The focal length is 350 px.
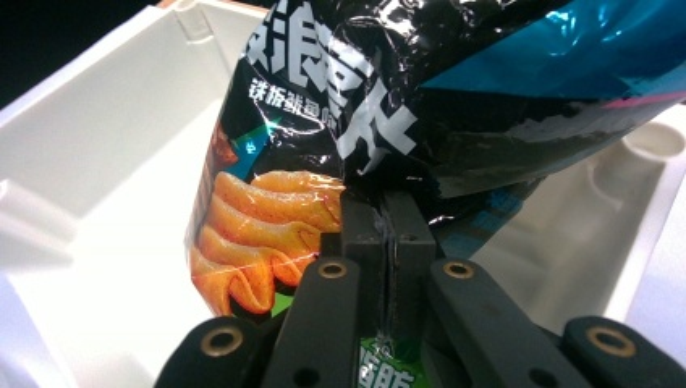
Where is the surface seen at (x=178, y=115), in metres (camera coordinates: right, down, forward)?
(-0.132, -0.063, 0.282)

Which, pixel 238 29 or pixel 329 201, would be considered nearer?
pixel 329 201

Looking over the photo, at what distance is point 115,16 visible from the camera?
1.484ft

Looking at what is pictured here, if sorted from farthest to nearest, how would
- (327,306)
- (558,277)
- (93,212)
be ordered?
(93,212), (558,277), (327,306)

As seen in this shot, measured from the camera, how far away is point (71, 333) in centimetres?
20.6

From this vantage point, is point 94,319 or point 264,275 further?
point 94,319

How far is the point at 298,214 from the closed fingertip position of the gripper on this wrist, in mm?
24

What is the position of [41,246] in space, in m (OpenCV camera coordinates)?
(-0.185, 0.033, 0.215)

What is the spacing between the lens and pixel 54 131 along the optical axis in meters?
0.22

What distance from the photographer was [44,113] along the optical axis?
218mm

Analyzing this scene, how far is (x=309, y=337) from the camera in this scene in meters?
0.06

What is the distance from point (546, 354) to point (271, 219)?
78 mm

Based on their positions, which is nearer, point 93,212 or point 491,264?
point 491,264

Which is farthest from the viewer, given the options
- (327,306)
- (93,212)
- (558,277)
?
(93,212)

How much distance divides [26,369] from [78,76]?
178 mm

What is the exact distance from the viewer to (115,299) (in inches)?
8.39

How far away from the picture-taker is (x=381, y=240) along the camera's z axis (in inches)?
3.11

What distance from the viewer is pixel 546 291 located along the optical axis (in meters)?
0.17

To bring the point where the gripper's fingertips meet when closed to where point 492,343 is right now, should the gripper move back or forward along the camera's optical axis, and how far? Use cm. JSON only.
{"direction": "back", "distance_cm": 6.0}

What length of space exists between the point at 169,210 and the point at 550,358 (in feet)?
0.81

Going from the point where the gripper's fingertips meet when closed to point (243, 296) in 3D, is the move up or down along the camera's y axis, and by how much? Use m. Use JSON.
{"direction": "down", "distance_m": 0.024}

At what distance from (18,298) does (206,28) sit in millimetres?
228

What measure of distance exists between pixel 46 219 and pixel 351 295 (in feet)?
0.82

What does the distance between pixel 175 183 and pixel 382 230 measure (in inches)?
8.58

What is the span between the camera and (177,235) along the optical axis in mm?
231

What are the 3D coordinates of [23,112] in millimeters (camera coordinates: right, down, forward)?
(-191, -49, 210)

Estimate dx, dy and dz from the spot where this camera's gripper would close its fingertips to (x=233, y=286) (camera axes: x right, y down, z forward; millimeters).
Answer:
(-42, 22, -5)
